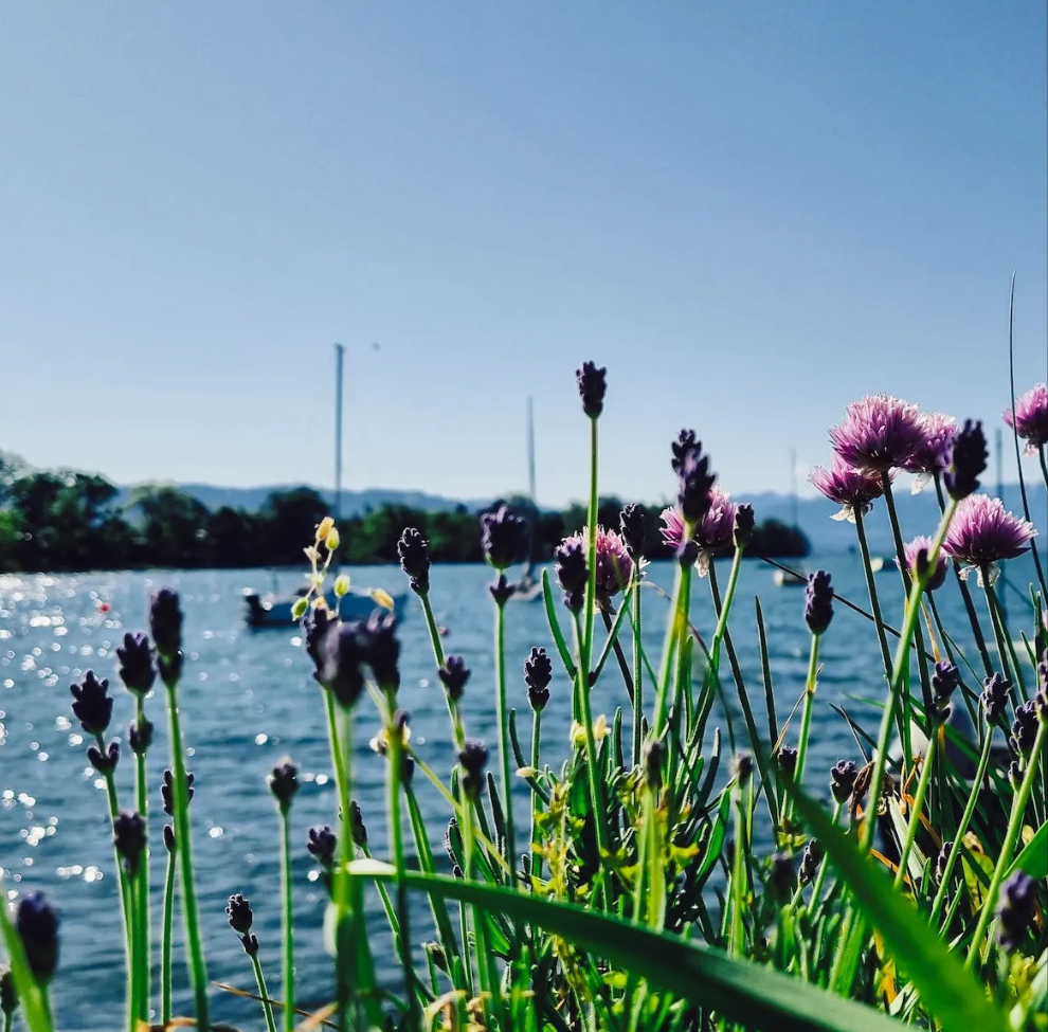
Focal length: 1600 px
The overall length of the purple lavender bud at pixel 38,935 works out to 2.3 cm.
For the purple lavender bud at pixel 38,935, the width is 0.9 cm.
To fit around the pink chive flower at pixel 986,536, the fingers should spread 3.6 cm.
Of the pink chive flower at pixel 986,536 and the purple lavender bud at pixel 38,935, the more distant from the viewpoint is the pink chive flower.
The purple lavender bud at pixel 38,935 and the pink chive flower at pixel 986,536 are 40.8 cm apart.
